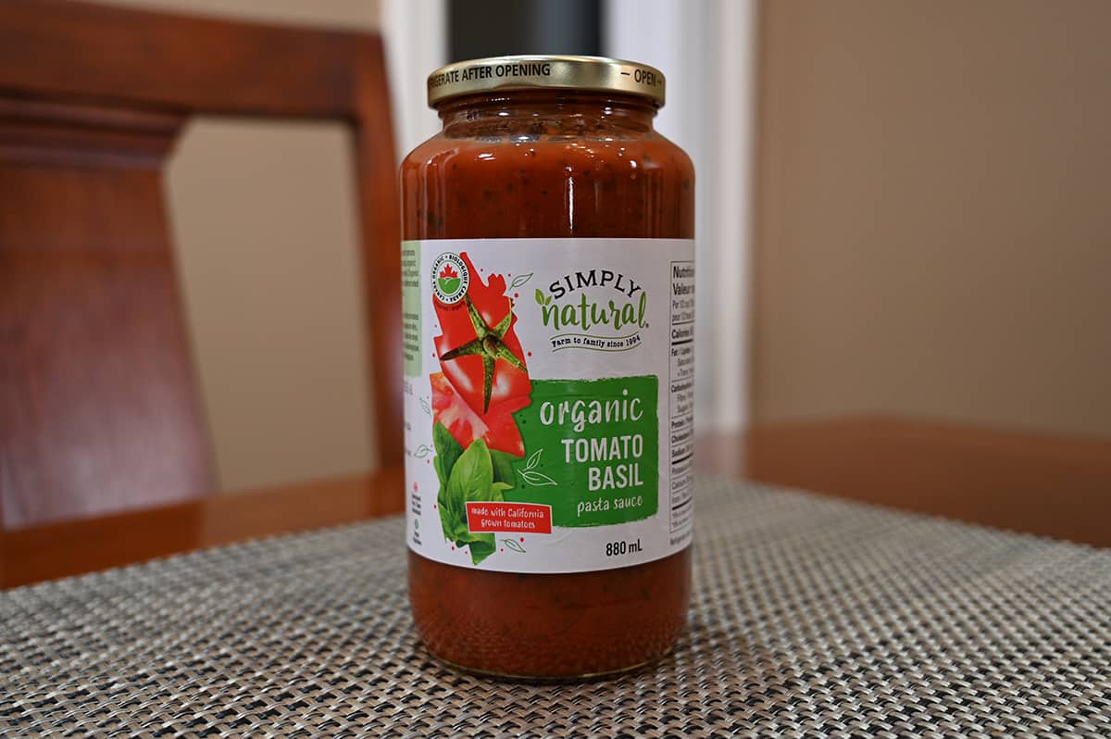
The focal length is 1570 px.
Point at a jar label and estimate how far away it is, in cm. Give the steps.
Location: (548, 399)
Endpoints: (544, 569), (551, 239)
Apparent span = sqrt((551 - 544)**2 + (569 - 239)**2) = 330 px
Actual span ~ 10.1 cm
Distance = focal length * actual span / apparent span = 1570 * 10.1 / 330 = 48.1 cm
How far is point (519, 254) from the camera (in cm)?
47.1
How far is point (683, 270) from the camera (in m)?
0.503
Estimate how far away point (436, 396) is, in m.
0.492
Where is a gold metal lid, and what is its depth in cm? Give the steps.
Location: (545, 77)
Endpoints: (428, 77), (661, 74)
Apparent span = sqrt((661 - 428)**2 + (77 - 74)**2) = 233 px
Actual span ~ 7.1 cm
Distance = focal length * actual span / apparent span = 1570 * 7.1 / 233 = 47.8 cm
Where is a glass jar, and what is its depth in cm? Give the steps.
Location: (548, 368)
Endpoints: (548, 56), (548, 674)
Apparent span = 674 - 56 = 618 px
Actual span ~ 19.1 cm
Distance = focal length * actual span / apparent span = 1570 * 19.1 / 618 = 48.5 cm
